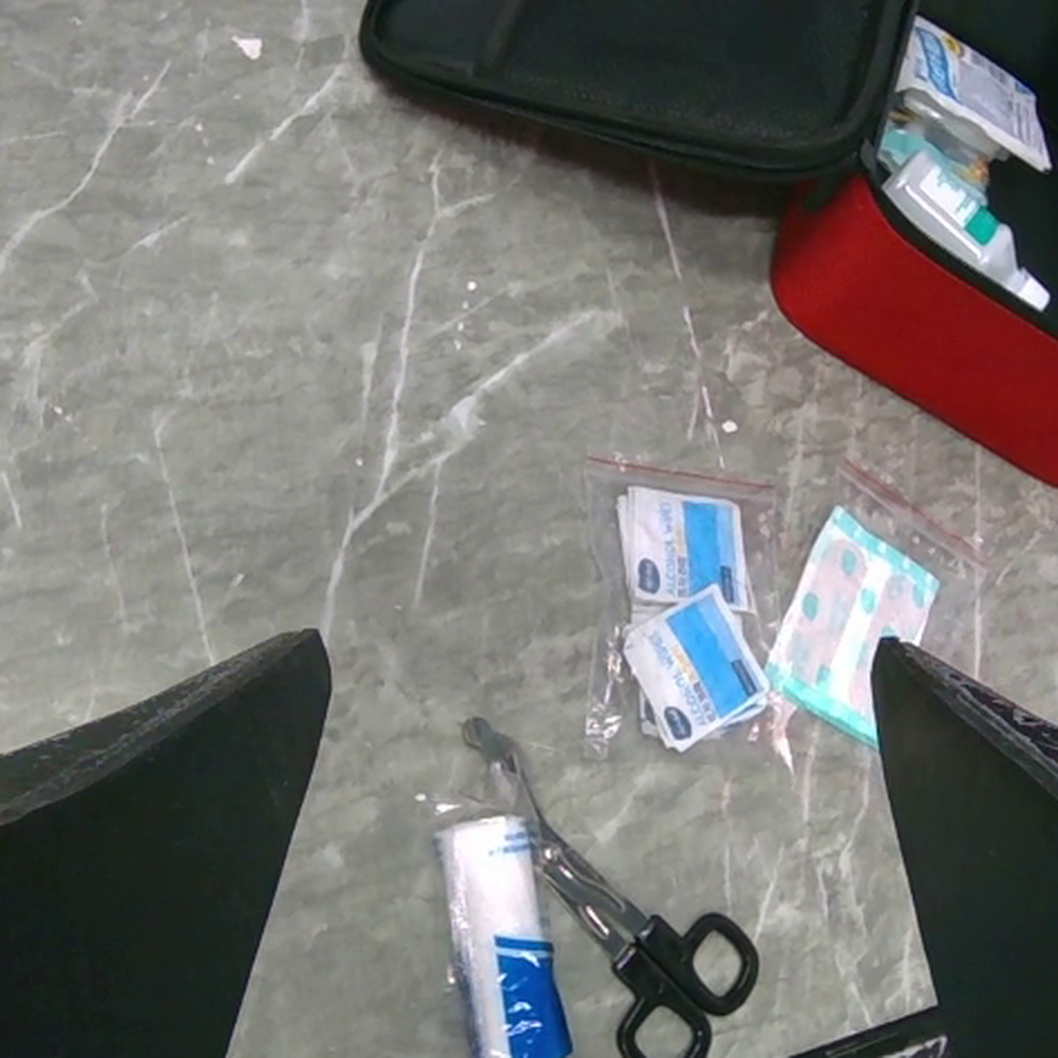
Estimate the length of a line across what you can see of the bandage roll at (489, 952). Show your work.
True size ≈ 2.9 cm
Edge pixels: (458, 958), (548, 941)
Size in pixels = √((548 - 458)² + (958 - 941)²) = 92 px
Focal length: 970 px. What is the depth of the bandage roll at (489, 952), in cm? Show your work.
Depth = focal length × true size / size in pixels = 970 × 2.9 / 92 = 30.6 cm
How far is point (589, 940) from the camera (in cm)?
34.2
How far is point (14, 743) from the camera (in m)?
0.294
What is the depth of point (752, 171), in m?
0.387
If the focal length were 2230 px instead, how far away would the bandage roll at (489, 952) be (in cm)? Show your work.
Depth = focal length × true size / size in pixels = 2230 × 2.9 / 92 = 70.3 cm
